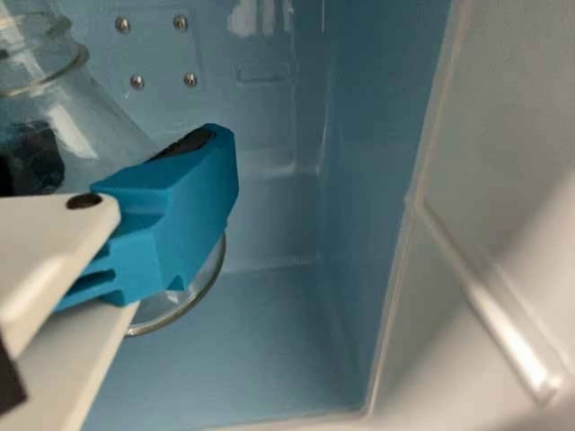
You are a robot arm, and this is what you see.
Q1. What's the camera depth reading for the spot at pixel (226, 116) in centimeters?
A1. Roughly 25.4 cm

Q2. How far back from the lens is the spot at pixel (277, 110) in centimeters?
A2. Roughly 25.6 cm

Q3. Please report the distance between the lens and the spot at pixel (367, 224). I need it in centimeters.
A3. Roughly 19.7 cm

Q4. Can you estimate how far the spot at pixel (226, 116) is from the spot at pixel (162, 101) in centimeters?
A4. Roughly 4.0 cm

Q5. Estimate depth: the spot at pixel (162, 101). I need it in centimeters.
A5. Roughly 24.3 cm

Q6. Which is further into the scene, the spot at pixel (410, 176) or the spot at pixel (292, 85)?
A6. The spot at pixel (292, 85)

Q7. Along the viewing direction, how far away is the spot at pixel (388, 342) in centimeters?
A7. Roughly 19.0 cm

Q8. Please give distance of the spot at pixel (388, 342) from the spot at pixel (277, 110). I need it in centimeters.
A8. Roughly 15.6 cm

